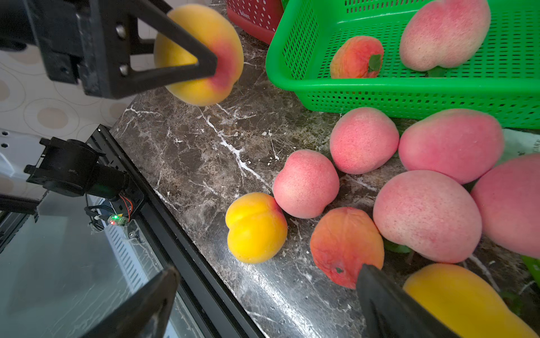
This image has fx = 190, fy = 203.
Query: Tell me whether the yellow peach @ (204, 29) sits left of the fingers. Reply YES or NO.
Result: YES.
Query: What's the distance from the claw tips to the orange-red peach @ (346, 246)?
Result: 11.1 centimeters.
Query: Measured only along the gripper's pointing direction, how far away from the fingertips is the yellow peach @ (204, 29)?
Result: 12.0 centimeters.
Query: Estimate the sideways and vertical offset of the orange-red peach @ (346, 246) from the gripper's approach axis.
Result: Right 7.1 centimeters; down 5.3 centimeters.
